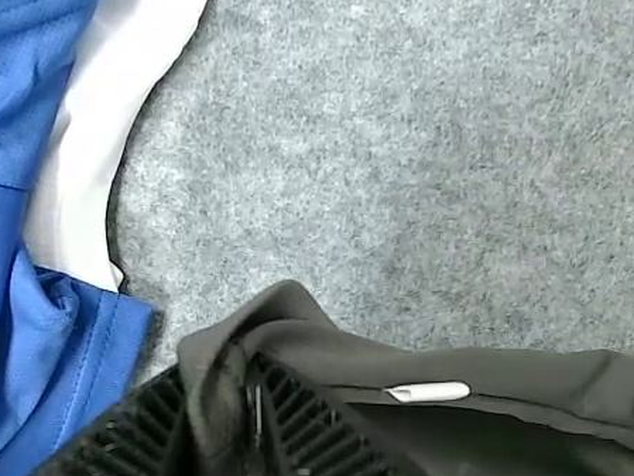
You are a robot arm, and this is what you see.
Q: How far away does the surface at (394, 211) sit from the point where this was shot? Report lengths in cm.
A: about 22.8 centimeters
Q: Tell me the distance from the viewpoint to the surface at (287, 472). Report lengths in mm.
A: about 95 millimeters
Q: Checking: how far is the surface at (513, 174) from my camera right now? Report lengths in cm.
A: about 22.9 centimeters
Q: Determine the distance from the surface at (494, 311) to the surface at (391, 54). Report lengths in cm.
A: about 9.6 centimeters
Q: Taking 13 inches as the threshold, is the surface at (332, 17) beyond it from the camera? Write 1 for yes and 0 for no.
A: 0
